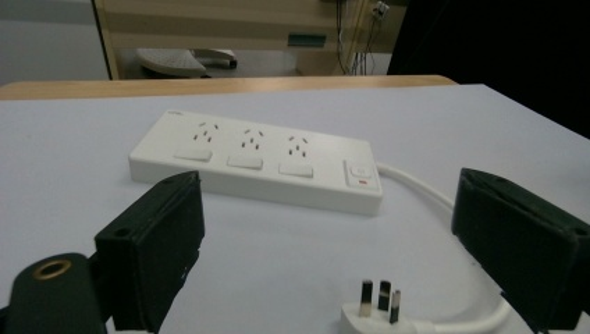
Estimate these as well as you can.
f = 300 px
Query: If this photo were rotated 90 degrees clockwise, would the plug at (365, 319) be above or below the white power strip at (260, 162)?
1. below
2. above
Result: 1. below
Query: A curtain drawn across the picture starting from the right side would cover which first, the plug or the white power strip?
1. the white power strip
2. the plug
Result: 2. the plug
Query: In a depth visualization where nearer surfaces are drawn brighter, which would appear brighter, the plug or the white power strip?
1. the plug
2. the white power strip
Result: 1. the plug
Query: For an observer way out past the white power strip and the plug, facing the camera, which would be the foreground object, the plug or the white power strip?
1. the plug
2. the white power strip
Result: 2. the white power strip
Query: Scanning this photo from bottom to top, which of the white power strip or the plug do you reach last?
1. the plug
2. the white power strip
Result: 2. the white power strip
